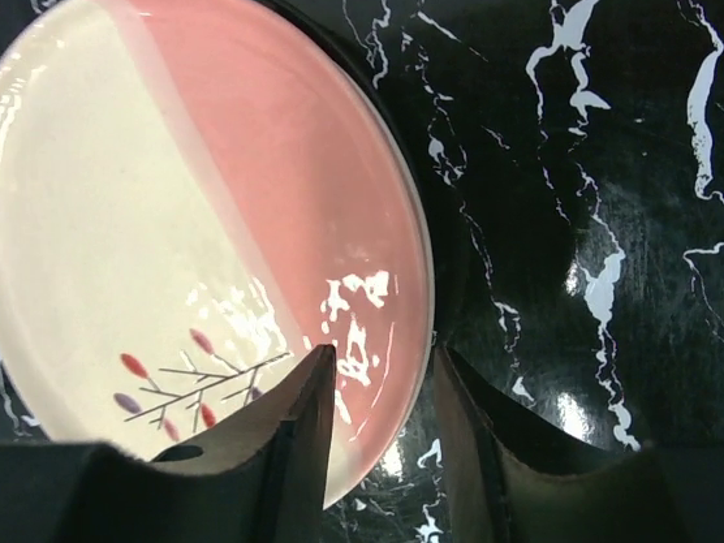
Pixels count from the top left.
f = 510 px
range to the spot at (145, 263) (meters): 0.20
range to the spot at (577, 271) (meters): 0.19
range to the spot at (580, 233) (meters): 0.19
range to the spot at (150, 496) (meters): 0.04
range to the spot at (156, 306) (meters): 0.20
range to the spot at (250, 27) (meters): 0.16
